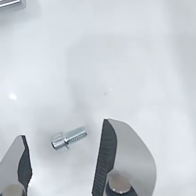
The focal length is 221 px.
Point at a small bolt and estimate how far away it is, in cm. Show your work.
Position in the image: (69, 139)
Edge pixels: (51, 144), (86, 133)
Apparent size = sqrt((86 - 51)^2 + (144 - 133)^2) = 37 px
True size: about 2.6 cm
Depth = focal length * true size / apparent size = 221 * 2.6 / 37 = 15.5 cm
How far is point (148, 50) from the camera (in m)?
0.123
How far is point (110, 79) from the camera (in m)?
0.132
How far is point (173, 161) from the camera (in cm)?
15.6
